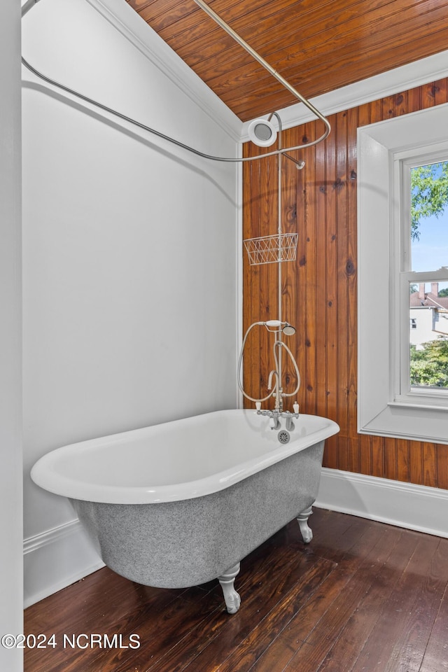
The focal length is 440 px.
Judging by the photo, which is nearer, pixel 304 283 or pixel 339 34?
pixel 339 34

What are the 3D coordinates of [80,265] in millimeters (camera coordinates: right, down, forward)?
(-666, -327, 2055)

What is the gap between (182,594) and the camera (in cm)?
178

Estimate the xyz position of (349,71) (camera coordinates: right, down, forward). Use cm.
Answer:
(71, -150, 251)

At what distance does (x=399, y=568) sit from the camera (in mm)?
1997

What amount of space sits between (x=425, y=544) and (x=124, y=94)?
277 cm

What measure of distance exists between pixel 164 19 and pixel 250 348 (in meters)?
1.99

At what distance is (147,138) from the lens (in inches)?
95.4

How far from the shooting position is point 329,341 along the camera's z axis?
2.72 m

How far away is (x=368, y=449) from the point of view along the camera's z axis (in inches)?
101

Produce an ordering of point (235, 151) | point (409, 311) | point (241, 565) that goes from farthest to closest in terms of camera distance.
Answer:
point (235, 151) → point (409, 311) → point (241, 565)

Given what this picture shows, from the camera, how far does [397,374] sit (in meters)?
2.54

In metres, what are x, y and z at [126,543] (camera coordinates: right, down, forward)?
(-0.32, 0.69, 1.46)

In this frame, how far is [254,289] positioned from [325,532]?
1583 millimetres

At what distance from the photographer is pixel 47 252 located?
1.91m

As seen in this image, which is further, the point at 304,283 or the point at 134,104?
the point at 304,283

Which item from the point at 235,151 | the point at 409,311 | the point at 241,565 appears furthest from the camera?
the point at 235,151

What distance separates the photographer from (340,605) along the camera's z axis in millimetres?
1716

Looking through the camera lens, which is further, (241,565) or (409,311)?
(409,311)

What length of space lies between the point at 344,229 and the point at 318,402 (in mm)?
1071

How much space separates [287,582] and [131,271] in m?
1.63

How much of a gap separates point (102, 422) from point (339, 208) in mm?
1838

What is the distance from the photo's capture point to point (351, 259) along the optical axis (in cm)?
264
